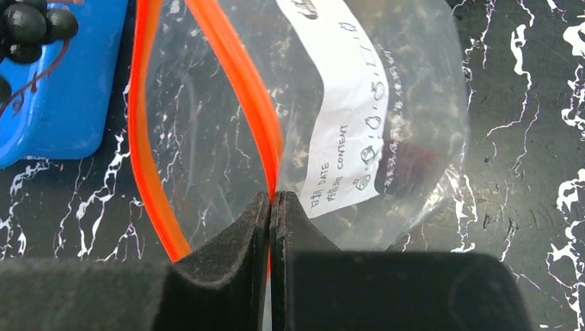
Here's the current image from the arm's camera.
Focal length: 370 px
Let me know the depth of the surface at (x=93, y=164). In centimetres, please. about 44.2 cm
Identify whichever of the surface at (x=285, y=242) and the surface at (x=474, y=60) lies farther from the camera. the surface at (x=474, y=60)
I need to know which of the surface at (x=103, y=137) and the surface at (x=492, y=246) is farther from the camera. the surface at (x=103, y=137)
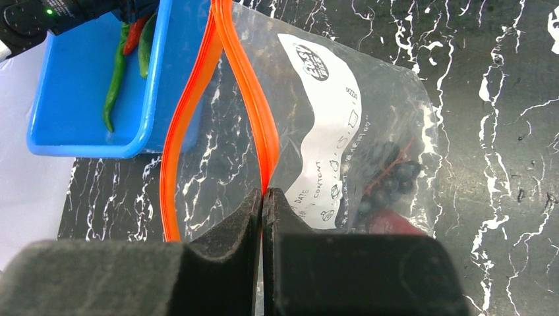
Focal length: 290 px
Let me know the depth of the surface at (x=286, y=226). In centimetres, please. about 9.4 cm
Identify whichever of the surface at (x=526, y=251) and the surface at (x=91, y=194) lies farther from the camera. the surface at (x=91, y=194)
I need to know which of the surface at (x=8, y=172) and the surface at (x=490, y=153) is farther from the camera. the surface at (x=8, y=172)
